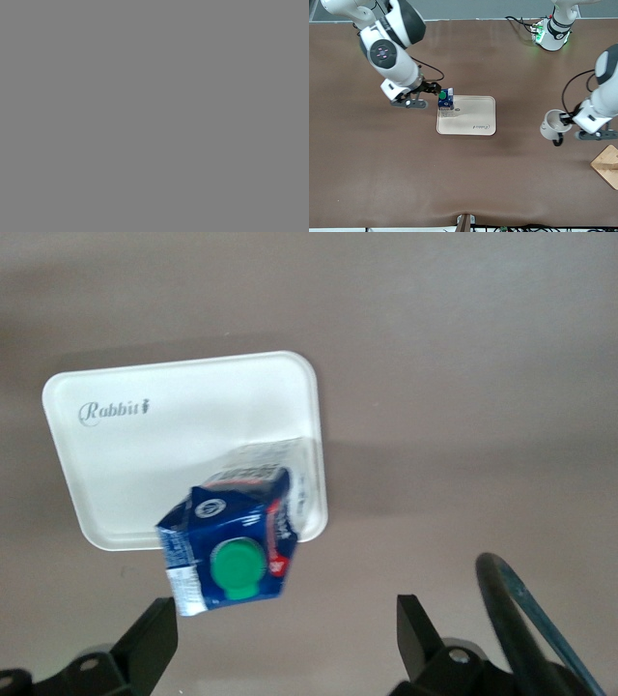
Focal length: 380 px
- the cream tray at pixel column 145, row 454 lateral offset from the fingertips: 18 cm to the left
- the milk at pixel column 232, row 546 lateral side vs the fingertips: left
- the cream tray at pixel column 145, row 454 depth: 43 cm
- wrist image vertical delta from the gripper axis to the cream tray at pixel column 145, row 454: 4 cm up
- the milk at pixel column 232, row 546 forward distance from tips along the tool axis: 7 cm
